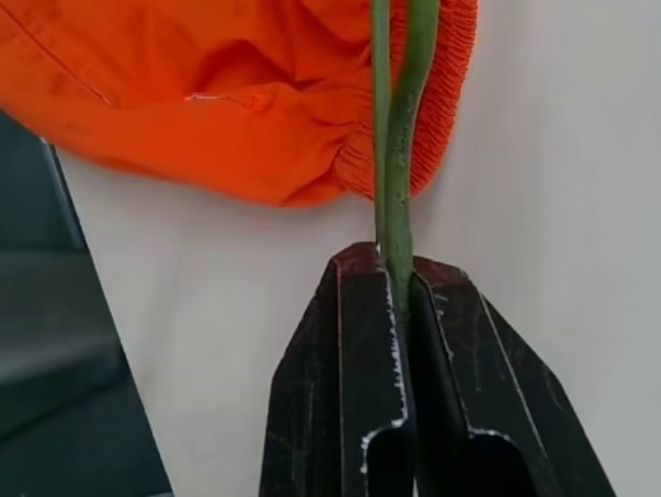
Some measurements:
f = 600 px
Could you figure out which of point (141, 375) and point (486, 364) is farther away?
point (141, 375)
From where this photo was taken, how far away is point (113, 123)?
about 8.5 in
Point (215, 111) and point (212, 68): distance?
about 0.8 in
Depth of point (292, 126) from the viewer?
about 8.6 in
Give me the range from the camera to point (489, 385).
about 2.5 in
is point (215, 111) further away than 11 in from cam
nope
What's the 3D distance point (141, 375) to point (486, 364)?
about 8.1 in
Let me know the depth of point (212, 68).
about 8.8 in
